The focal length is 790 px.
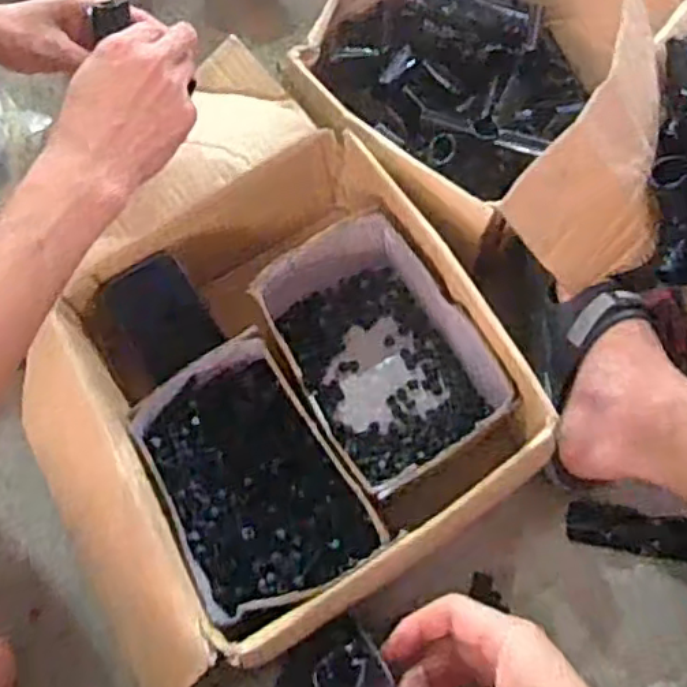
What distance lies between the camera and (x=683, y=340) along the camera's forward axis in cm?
70.5

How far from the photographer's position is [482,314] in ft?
2.078

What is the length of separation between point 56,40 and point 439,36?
365mm

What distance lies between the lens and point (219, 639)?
1.877ft

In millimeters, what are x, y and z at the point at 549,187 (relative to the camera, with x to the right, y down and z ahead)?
(164, -126, 608)

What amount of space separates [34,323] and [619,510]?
500 mm

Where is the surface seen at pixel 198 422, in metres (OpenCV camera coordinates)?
(-0.118, 0.059, 0.675)

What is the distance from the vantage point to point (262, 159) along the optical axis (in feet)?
2.212

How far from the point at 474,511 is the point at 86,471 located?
301 millimetres

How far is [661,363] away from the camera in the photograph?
2.059ft

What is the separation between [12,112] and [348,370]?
46.3 cm

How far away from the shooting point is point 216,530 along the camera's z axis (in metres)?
0.644

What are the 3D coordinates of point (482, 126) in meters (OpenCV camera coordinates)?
(0.131, -0.207, 0.714)

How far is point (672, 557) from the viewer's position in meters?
0.694

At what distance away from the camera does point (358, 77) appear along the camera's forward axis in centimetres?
77.7

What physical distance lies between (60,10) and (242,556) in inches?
17.55

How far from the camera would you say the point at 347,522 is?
654 mm

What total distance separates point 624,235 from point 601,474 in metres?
0.195
